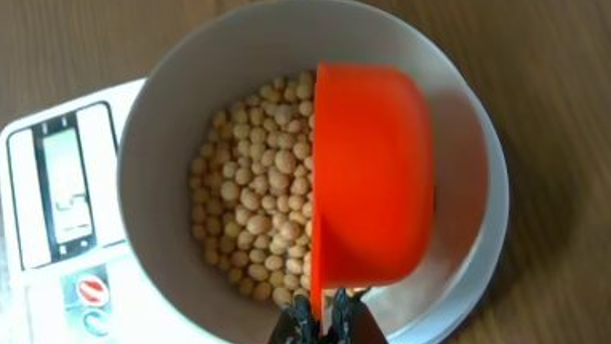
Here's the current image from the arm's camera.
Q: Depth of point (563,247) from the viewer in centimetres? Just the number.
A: 23.5
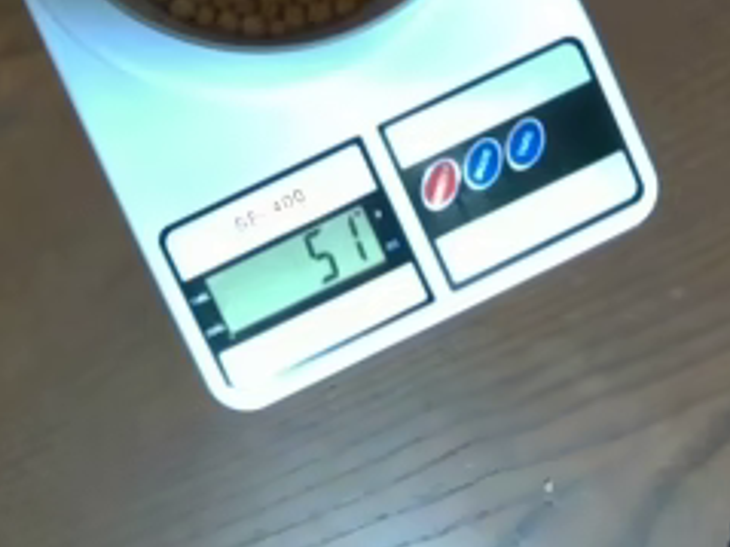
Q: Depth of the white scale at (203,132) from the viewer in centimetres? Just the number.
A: 28.8
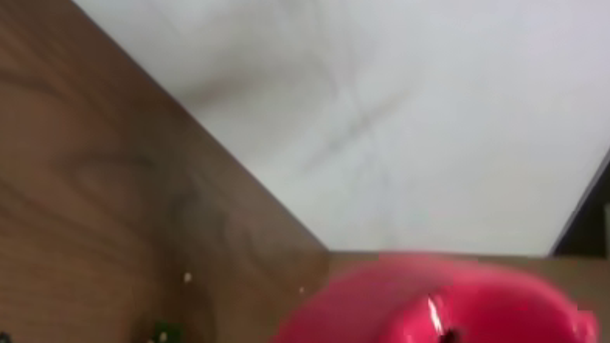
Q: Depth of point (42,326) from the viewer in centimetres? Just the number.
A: 29.0
